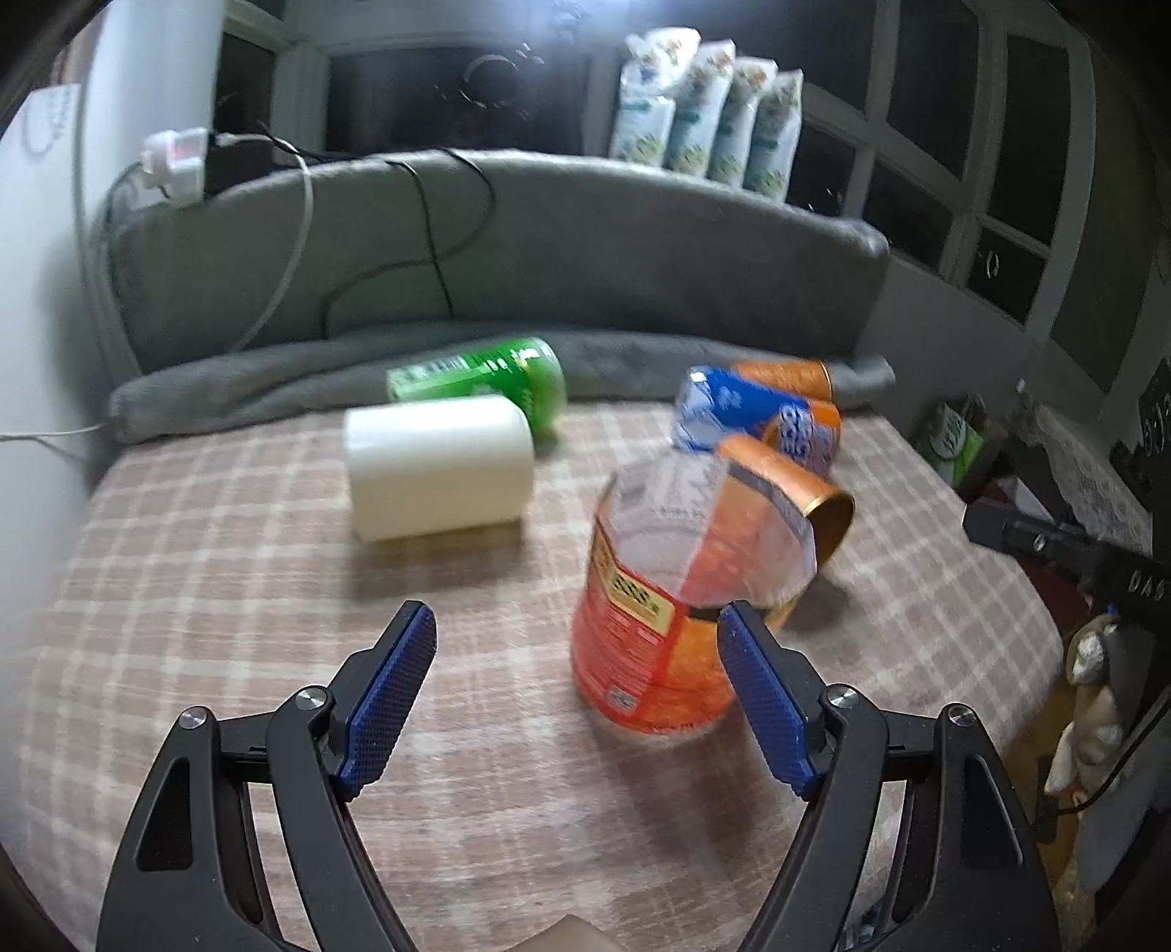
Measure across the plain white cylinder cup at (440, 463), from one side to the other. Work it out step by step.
Physical span ≈ 6.8 cm
Edges: (433, 401), (448, 529)
Span in pixels = sqrt((448 - 433)^2 + (529 - 401)^2) = 129 px
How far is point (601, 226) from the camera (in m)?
0.33
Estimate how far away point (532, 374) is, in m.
0.29
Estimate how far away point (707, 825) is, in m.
0.14
